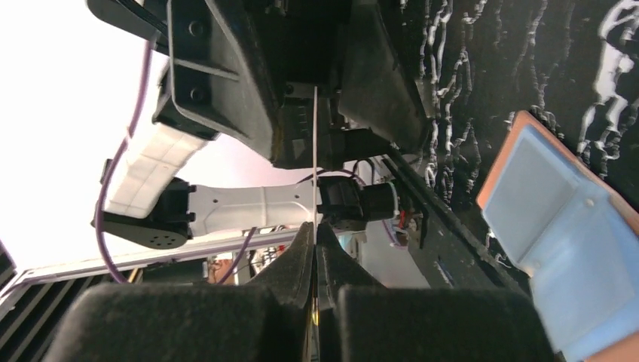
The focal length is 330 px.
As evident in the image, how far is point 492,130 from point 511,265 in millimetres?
119

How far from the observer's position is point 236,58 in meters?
0.12

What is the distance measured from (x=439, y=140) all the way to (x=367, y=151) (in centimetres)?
18.9

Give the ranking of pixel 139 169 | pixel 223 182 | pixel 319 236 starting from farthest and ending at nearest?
pixel 223 182, pixel 139 169, pixel 319 236

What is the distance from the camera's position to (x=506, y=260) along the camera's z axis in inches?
11.55

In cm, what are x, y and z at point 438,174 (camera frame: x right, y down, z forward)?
(14.7, -1.2, 40.2)

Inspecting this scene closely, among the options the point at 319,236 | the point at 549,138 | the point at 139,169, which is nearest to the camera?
the point at 319,236

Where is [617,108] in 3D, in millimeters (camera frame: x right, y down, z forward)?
(162, -41, 176)

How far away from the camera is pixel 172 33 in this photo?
14.5 cm

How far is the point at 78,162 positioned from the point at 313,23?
79.2 centimetres

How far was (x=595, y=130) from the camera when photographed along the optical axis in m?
0.19

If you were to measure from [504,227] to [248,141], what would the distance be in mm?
234

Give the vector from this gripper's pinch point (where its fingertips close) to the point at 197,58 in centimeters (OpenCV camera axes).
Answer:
(-5.5, -7.8, 0.3)

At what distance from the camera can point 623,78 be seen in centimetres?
17.1

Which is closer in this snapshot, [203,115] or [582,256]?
[203,115]

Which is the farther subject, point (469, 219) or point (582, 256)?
point (469, 219)

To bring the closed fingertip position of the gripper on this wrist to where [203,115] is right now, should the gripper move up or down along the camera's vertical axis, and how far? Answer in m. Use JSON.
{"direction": "up", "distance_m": 0.051}

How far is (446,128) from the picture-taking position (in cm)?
36.8

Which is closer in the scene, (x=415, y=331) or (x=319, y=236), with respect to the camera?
(x=415, y=331)

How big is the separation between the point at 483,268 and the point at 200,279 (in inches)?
39.44

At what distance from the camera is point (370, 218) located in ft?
1.77

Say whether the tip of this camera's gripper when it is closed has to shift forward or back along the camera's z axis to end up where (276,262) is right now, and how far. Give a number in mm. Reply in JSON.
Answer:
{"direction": "back", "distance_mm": 54}

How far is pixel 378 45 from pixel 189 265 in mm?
1105

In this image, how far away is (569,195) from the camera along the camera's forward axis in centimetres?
20.1

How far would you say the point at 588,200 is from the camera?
193 millimetres

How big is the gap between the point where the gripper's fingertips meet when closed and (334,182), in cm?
38.5

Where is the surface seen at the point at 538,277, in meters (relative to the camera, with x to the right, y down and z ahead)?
(0.161, 0.068, 0.238)
